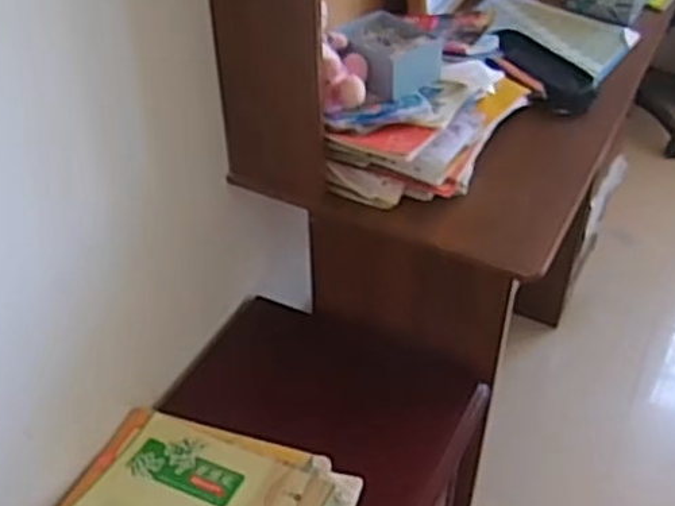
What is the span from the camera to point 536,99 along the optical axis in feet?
4.006

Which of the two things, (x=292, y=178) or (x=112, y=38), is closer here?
(x=112, y=38)

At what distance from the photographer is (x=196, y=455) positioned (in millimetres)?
1044

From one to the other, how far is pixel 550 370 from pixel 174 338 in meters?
0.908

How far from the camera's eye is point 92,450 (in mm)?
1030

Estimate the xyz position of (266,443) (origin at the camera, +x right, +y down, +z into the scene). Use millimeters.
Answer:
(-85, 242, 1056)

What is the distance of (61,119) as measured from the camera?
86.2cm

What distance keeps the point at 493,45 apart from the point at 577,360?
0.789 meters

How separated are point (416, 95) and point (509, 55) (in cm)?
27.0

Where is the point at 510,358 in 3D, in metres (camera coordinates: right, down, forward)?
(0.387, 0.234, 1.782)

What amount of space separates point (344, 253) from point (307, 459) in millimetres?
289

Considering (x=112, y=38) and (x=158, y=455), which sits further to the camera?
(x=158, y=455)

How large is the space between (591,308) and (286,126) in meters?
1.034

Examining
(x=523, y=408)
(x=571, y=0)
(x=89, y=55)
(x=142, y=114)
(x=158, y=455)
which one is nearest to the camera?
(x=89, y=55)

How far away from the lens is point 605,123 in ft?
3.968

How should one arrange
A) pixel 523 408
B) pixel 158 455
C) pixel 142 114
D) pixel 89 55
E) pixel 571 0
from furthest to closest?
1. pixel 523 408
2. pixel 571 0
3. pixel 158 455
4. pixel 142 114
5. pixel 89 55

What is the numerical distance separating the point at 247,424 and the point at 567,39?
0.835m

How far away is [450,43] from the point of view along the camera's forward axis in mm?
1188

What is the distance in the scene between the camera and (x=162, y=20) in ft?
3.012

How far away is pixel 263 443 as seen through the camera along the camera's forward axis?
3.460 feet

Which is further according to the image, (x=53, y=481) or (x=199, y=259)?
(x=199, y=259)

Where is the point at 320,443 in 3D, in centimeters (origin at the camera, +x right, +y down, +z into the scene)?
(-1.9, 25.0, 108.5)

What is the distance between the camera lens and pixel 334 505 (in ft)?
3.246
